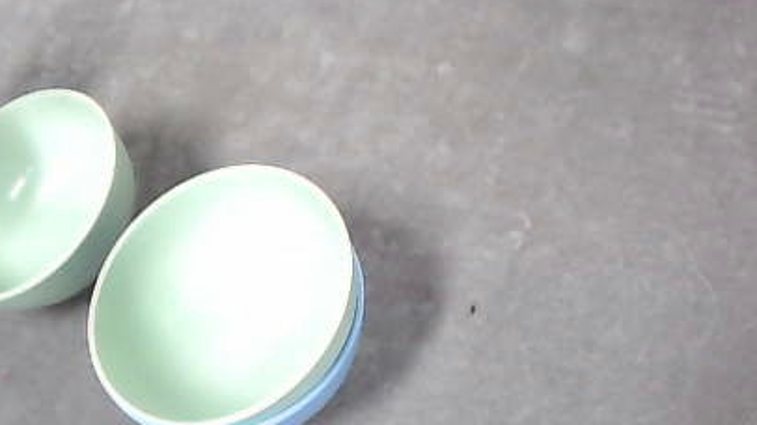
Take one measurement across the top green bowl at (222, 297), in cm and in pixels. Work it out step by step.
Actual size ≈ 13.0 cm
Opposite edges: (93, 363), (347, 236)
Size in pixels = √((347 − 93)² + (363 − 236)²) = 284 px
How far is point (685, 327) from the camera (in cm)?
38.9
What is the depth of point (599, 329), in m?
0.401
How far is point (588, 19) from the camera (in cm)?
49.7
